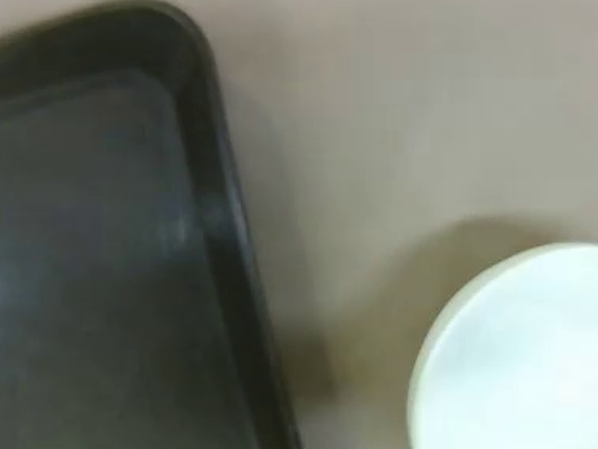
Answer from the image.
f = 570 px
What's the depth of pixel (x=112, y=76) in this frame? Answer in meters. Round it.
0.20

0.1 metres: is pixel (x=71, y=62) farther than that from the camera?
Yes

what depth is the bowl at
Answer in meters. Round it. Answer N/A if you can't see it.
0.18

